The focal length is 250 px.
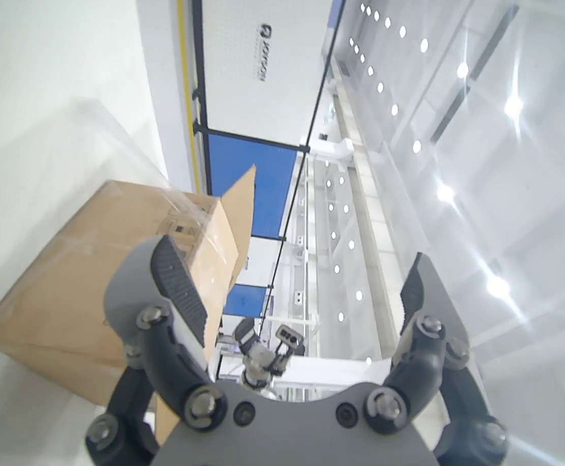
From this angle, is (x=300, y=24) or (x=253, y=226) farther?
(x=253, y=226)

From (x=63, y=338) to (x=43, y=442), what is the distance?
178mm

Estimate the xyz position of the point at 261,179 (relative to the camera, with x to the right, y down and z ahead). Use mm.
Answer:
(-238, -612, 2801)

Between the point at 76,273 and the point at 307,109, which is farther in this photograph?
the point at 307,109

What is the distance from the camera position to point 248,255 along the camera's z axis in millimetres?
3782

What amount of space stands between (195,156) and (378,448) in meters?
2.82

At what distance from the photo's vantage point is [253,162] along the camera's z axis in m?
2.65

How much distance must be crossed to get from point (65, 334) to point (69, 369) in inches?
1.61

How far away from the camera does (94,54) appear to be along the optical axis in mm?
281

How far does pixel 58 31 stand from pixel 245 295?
458.2 cm

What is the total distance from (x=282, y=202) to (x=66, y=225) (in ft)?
9.05

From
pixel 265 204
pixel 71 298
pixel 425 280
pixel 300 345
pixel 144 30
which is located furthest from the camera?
pixel 265 204

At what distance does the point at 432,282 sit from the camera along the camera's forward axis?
94 mm

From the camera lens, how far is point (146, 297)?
8.0cm

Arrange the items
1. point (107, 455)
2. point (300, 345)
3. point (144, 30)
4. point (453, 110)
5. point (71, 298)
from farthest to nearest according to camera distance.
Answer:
point (453, 110), point (144, 30), point (300, 345), point (71, 298), point (107, 455)

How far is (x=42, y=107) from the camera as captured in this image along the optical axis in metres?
0.23

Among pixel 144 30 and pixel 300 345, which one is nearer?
pixel 300 345

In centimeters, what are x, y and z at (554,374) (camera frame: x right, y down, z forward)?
(468.8, 244.7, 345.7)

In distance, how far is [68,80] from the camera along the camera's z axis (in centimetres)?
25.3

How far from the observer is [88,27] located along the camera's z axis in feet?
0.86

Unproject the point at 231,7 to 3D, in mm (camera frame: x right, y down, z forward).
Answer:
(-374, -1628, 1746)

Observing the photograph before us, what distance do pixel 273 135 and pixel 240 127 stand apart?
32.7 cm

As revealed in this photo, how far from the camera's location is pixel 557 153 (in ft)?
11.85
